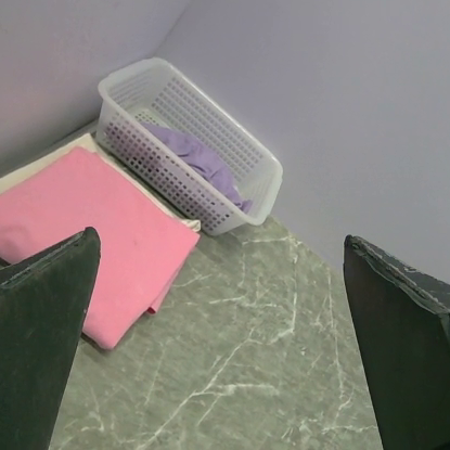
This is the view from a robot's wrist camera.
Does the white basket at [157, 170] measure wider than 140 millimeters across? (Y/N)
Y.
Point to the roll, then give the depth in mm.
I don't see any roll in this image.
